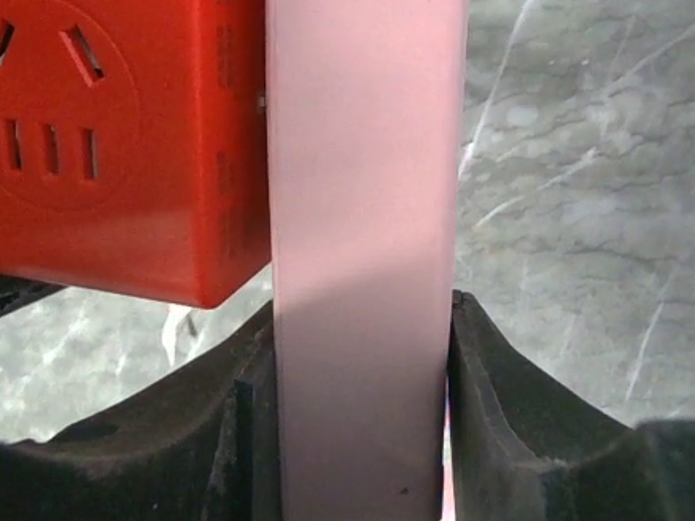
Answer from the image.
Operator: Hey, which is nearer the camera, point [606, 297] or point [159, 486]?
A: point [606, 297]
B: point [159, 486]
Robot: B
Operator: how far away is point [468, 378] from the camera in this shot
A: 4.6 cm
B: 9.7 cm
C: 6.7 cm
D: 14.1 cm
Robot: B
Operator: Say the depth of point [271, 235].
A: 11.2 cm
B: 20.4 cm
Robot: A
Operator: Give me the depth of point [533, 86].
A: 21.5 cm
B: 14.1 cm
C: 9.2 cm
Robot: A
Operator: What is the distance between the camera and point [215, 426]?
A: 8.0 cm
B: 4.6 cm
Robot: A
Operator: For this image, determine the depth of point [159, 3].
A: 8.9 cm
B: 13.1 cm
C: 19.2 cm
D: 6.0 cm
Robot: A
